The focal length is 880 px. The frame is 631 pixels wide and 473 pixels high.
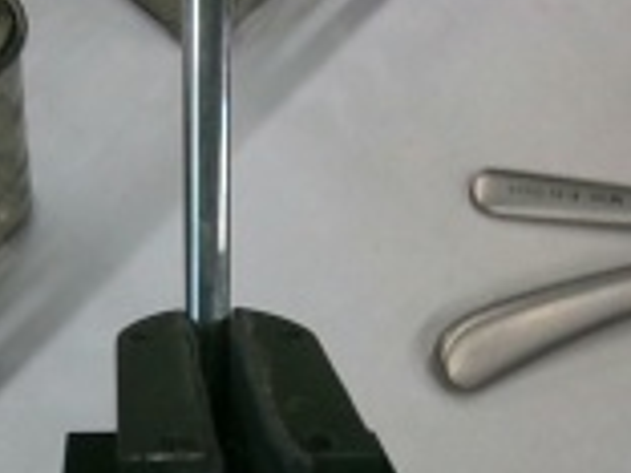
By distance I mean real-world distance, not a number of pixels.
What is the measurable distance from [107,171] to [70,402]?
6.2cm

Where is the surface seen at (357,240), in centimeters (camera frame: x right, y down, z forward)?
(1.0, 0.1, 23.5)

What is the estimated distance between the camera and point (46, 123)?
0.747ft

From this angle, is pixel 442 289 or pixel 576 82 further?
pixel 576 82

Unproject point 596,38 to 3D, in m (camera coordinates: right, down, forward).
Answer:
(0.077, -0.055, 0.277)

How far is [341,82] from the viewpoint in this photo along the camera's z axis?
9.94 inches

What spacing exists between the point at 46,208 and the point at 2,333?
0.115 ft

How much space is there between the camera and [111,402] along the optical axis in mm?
203

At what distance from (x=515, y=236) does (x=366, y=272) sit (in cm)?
4.2

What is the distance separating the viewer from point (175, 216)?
8.90 inches

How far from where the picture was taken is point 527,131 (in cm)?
26.0

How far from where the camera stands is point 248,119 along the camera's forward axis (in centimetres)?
24.2

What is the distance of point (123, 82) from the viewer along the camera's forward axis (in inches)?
9.35

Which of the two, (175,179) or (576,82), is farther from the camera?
(576,82)

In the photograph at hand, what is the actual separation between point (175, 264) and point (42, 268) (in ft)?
0.11

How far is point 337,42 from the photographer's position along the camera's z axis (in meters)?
0.26

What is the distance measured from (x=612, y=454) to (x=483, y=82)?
0.10 m

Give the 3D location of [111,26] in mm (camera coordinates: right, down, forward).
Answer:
(-57, -58, 243)

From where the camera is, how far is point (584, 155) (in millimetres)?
260

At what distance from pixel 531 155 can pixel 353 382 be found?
8.3 cm
